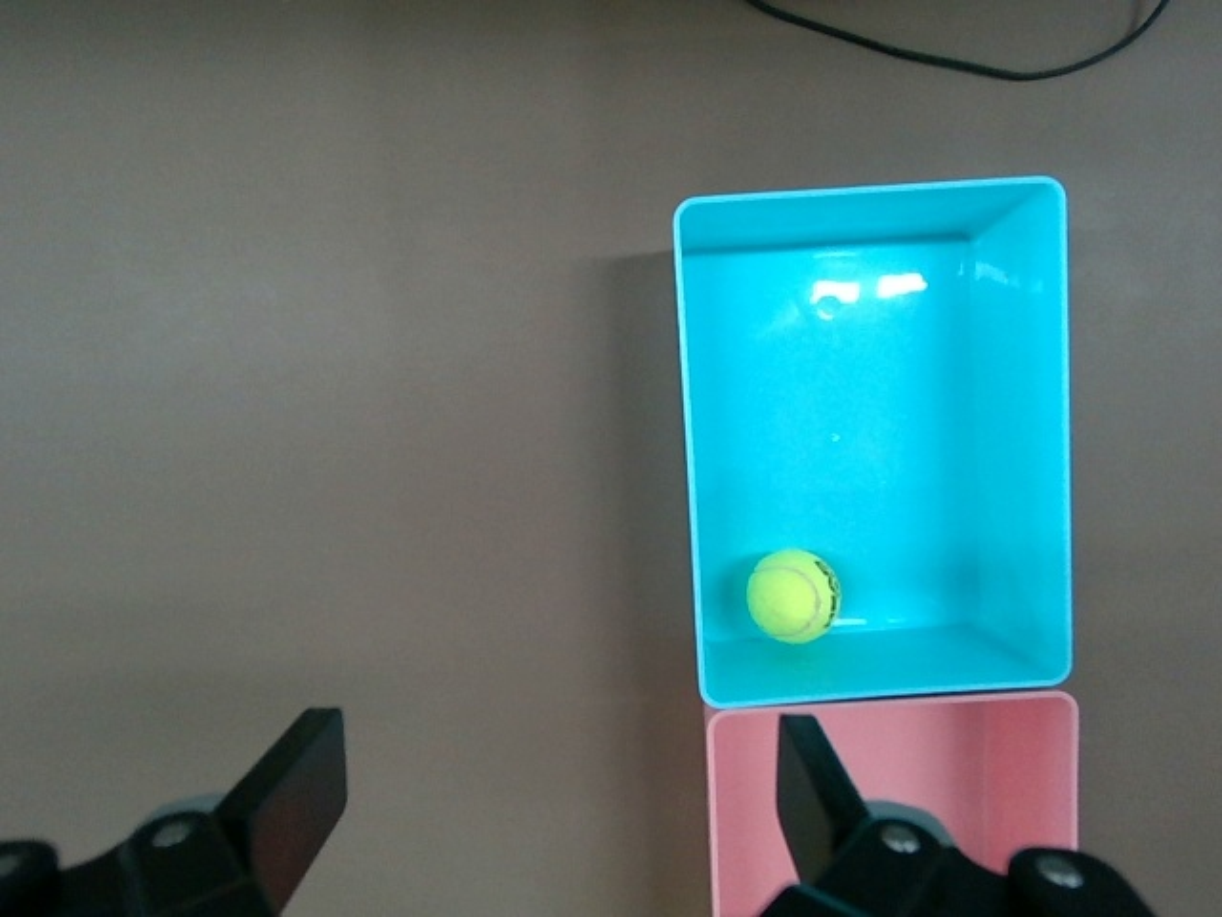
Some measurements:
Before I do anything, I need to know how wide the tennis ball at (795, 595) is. 0.063 m
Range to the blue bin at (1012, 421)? 0.513 m
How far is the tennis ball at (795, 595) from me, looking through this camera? 0.512 m
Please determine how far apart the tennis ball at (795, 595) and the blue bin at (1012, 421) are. 0.195 m
